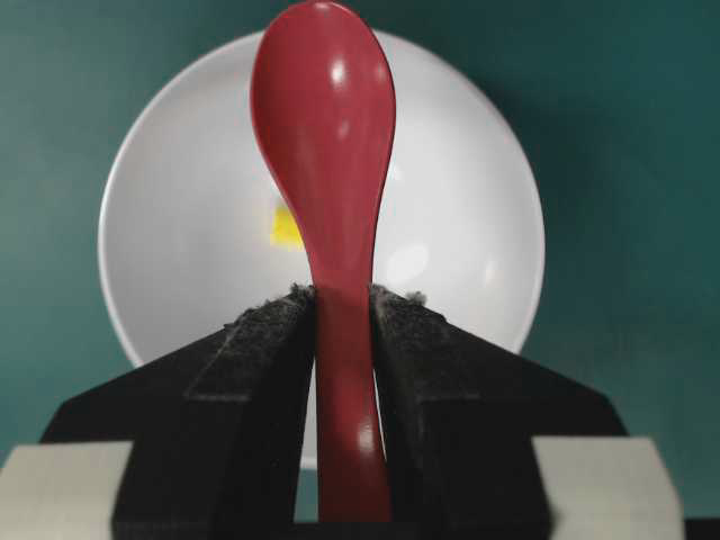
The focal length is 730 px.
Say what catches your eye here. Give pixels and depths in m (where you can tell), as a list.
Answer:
- block [282, 227]: 0.305 m
- spoon [326, 136]
- bowl [473, 204]: 0.277 m

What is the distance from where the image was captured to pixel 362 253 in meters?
0.167

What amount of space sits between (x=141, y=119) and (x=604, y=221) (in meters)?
0.190

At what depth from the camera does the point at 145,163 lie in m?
0.268

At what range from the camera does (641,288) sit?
30.9 centimetres

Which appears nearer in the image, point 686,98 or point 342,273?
point 342,273

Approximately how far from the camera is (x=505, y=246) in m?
0.258

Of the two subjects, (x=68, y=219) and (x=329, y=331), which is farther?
(x=68, y=219)

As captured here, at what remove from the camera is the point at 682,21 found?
30.0cm

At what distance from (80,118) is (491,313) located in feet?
0.656

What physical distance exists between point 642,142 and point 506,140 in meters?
0.094

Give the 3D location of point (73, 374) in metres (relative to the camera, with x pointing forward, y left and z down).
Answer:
(0.333, 0.128, 0.042)

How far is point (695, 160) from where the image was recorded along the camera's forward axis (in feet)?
0.997

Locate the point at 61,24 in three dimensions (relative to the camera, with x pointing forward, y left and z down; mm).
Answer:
(321, 129, -113)

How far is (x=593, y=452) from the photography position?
7.6cm

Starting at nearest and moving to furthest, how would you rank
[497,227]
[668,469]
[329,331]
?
[329,331] → [497,227] → [668,469]

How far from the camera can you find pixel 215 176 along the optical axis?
0.978 feet

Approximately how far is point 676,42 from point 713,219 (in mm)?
75
